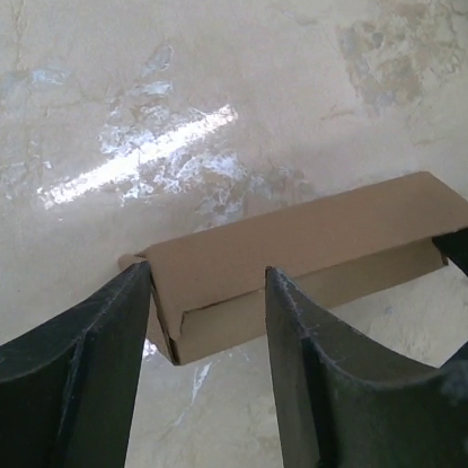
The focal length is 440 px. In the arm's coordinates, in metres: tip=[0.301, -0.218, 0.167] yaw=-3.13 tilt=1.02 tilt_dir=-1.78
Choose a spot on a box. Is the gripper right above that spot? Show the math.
Box: at (314, 248)
Spot straight below the gripper: (165, 270)
Offset right in the picture ≈ 0.073 m
Offset up in the picture ≈ 0.011 m
Picture right, in the arm's axes = (cos(yaw), sin(yaw)) = (cos(-3.13), sin(-3.13)) = (-1.000, -0.012)
Picture up, in the arm's axes = (-sin(yaw), cos(yaw)) = (0.012, -1.000)
Move = offset right · picture right + offset up · picture up = 0.073 · (-1.000, -0.012) + 0.011 · (0.012, -1.000) = (-0.073, -0.012) m
New position = tip + move = (0.301, -0.218) + (-0.073, -0.012) = (0.228, -0.230) m
Length of the move = √((-0.073)² + (-0.012)²) = 0.074 m
Lined up (within 0.02 m)? 0.074 ≥ 0.02, so no
